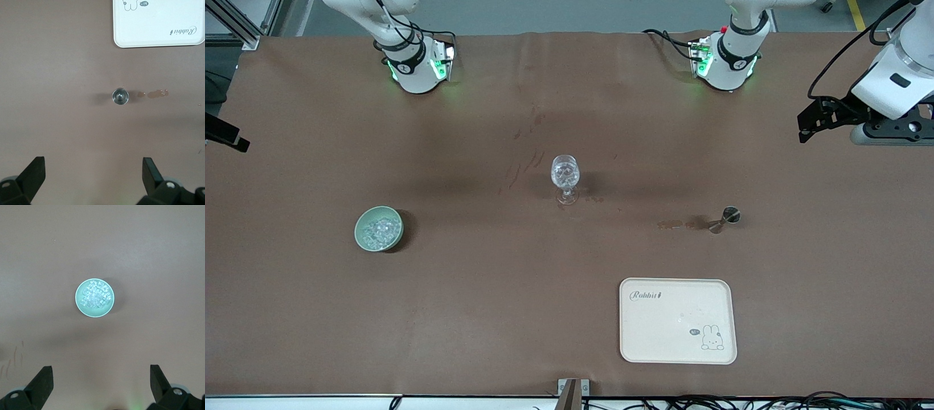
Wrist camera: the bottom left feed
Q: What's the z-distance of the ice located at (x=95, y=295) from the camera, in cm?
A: 59.4
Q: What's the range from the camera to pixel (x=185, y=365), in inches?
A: 25.2
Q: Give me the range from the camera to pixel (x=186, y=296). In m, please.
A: 0.591
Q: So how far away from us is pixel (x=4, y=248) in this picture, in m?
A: 0.615
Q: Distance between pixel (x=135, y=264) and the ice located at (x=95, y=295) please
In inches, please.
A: 7.1
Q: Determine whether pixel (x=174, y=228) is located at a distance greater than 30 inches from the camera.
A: No
